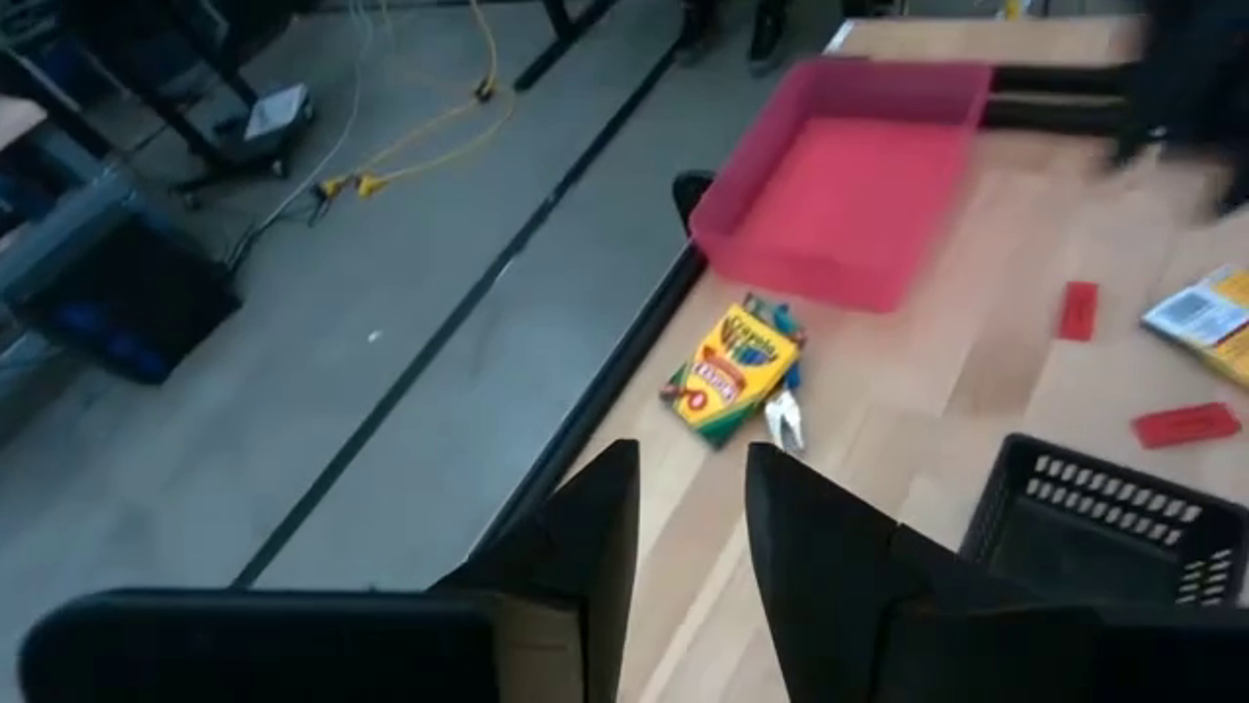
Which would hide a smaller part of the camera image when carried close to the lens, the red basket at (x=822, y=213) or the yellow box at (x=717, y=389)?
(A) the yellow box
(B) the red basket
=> (A)
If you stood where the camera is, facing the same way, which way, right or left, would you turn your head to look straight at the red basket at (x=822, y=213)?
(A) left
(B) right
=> (B)
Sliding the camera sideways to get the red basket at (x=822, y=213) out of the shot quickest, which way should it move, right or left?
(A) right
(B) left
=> (B)
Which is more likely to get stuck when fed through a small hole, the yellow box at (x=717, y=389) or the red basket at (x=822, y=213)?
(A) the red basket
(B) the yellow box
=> (A)
